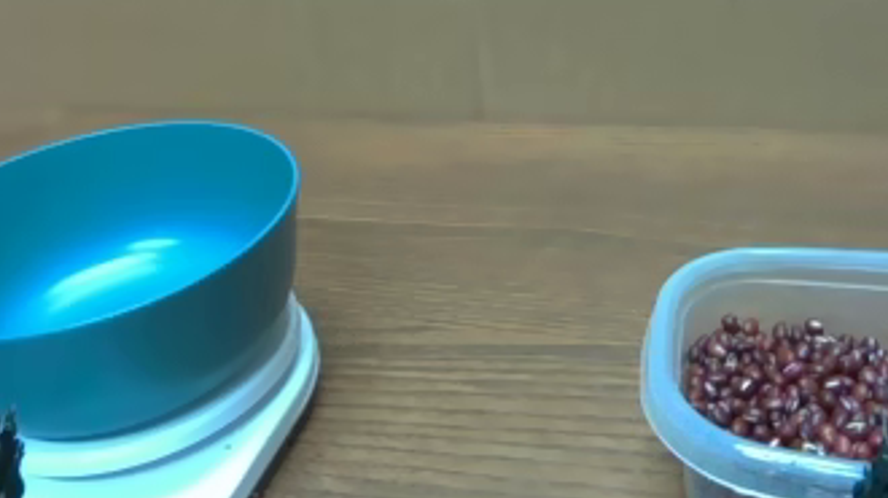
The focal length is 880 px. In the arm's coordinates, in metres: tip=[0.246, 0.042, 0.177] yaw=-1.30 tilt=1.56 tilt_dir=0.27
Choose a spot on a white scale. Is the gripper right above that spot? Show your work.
White scale: pixel (138, 496)
Spot straight below the gripper: below the picture
Offset right in the picture ≈ -0.128 m
Offset up in the picture ≈ 0.160 m
Picture right, in the arm's axes = (cos(yaw), sin(yaw)) = (cos(-1.30), sin(-1.30)) = (0.267, -0.964)
Picture up, in the arm's axes = (-sin(yaw), cos(yaw)) = (0.964, 0.267)
Move = offset right × picture right + offset up × picture up = -0.128 × (0.267, -0.964) + 0.160 × (0.964, 0.267) = (0.120, 0.166) m
Target = tip + move = (0.246, 0.042) + (0.120, 0.166) = (0.366, 0.208) m
Distance to move = √(0.120² + 0.166²) = 0.205 m
Lined up (within 0.02 m)? 0.205 ≥ 0.02, so no
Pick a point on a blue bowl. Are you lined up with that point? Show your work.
Blue bowl: pixel (76, 289)
Spot straight below the gripper: below the picture
Offset right in the picture ≈ -0.189 m
Offset up in the picture ≈ 0.269 m
Picture right, in the arm's axes = (cos(yaw), sin(yaw)) = (cos(-1.30), sin(-1.30)) = (0.267, -0.964)
Picture up, in the arm's axes = (-sin(yaw), cos(yaw)) = (0.964, 0.267)
Move = offset right × picture right + offset up × picture up = -0.189 × (0.267, -0.964) + 0.269 × (0.964, 0.267) = (0.209, 0.254) m
Target = tip + move = (0.246, 0.042) + (0.209, 0.254) = (0.455, 0.296) m
Distance to move = √(0.209² + 0.254²) = 0.329 m
Lined up (within 0.02 m)? 0.329 ≥ 0.02, so no
